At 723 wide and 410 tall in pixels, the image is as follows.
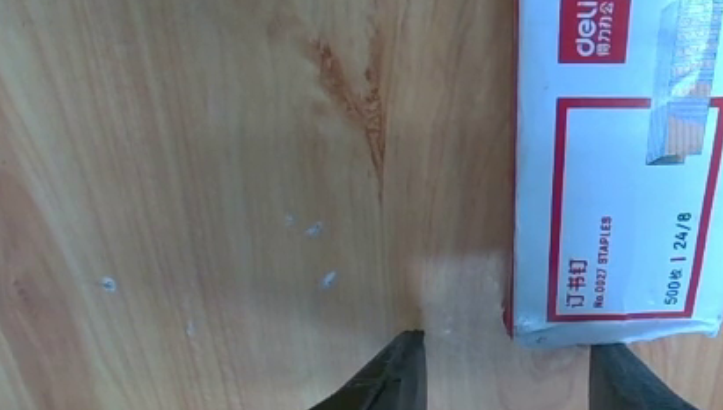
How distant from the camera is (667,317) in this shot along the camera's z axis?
0.127 metres

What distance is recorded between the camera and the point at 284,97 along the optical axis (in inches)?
5.12

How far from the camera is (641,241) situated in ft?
0.398

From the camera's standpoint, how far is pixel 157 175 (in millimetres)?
139

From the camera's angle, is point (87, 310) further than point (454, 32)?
Yes

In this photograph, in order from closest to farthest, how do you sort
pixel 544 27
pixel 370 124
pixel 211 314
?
pixel 544 27, pixel 370 124, pixel 211 314

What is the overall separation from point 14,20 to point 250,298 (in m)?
0.059

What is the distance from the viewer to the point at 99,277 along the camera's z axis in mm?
151

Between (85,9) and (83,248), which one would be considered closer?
(85,9)

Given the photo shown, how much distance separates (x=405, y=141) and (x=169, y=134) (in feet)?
0.127

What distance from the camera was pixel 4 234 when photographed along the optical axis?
0.486 feet

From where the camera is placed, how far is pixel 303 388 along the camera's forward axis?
0.159m

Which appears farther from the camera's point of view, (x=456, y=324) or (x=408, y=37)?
(x=456, y=324)

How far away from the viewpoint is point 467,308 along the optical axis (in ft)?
0.479

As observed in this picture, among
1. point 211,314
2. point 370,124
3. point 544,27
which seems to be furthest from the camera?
point 211,314

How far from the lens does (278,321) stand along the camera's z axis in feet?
0.498

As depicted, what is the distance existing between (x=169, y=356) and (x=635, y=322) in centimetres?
9.1

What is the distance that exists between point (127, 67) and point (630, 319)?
3.67 inches

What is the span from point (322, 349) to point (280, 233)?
2.7cm

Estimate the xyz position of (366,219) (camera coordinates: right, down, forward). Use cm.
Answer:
(0.1, 0.3, 13.9)

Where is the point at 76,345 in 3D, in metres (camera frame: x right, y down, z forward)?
(-0.054, 0.028, 0.159)

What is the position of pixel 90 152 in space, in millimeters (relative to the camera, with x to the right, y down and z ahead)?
(-44, -8, 139)

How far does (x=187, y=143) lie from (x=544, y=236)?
62 millimetres
